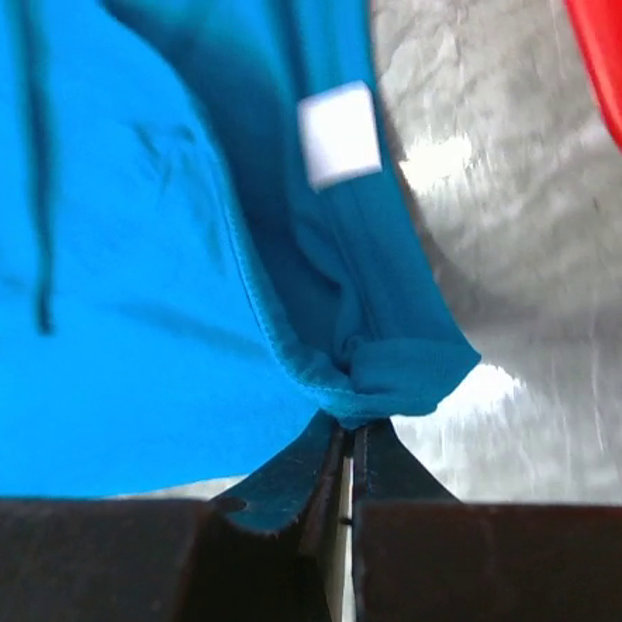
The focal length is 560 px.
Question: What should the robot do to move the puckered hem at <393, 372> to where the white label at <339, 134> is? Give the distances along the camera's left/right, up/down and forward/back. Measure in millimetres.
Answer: left by 16 millimetres, up by 71 millimetres, forward by 13 millimetres

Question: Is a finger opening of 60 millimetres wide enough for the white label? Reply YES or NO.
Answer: YES

